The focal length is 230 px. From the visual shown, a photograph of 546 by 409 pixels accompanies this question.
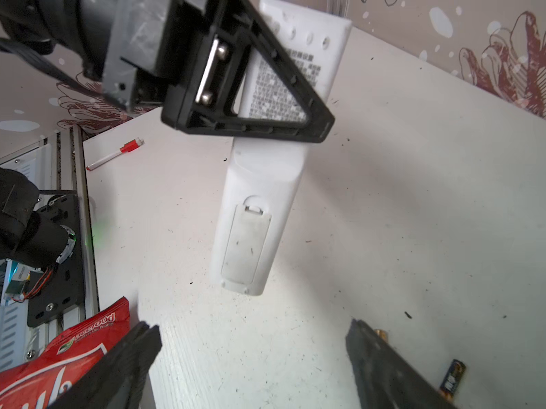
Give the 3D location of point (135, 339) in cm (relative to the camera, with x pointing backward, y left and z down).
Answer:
(-7.8, 4.9, 4.5)

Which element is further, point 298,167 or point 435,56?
point 435,56

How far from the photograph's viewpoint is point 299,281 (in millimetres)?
293

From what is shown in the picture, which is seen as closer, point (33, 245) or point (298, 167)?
point (298, 167)

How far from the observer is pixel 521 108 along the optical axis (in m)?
0.44

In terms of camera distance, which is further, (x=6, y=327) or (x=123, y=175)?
(x=123, y=175)

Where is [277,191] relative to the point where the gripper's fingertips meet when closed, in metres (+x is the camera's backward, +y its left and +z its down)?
(-0.055, -0.012, -0.057)

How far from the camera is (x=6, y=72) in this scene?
0.38 meters

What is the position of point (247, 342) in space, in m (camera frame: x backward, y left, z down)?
(-0.262, 0.030, 0.147)

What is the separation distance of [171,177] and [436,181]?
1.365ft

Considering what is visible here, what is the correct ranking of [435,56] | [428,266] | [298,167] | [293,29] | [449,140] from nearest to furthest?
[293,29]
[298,167]
[428,266]
[449,140]
[435,56]

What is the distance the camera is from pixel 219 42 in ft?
0.34

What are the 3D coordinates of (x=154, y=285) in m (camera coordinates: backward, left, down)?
(-0.300, 0.162, 0.103)

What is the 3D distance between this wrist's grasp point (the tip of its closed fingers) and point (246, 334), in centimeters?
19.5

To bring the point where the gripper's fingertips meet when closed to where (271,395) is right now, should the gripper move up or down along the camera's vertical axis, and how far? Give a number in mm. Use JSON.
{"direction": "down", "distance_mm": 133}

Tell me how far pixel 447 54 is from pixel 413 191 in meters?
0.34

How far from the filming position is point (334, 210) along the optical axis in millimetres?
341

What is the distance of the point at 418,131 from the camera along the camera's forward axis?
40.6 cm

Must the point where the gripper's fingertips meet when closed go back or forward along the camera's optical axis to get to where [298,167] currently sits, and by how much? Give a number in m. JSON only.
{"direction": "forward", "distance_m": 0.050}

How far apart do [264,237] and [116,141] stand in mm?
462

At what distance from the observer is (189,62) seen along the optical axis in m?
0.10

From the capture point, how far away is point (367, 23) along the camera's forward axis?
0.61 meters

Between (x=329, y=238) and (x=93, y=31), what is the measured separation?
0.30 meters

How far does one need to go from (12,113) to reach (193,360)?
587 mm

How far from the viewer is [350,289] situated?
11.23 inches

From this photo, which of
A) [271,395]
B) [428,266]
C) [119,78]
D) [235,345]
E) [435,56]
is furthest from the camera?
[435,56]

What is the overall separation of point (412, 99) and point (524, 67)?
0.542 ft
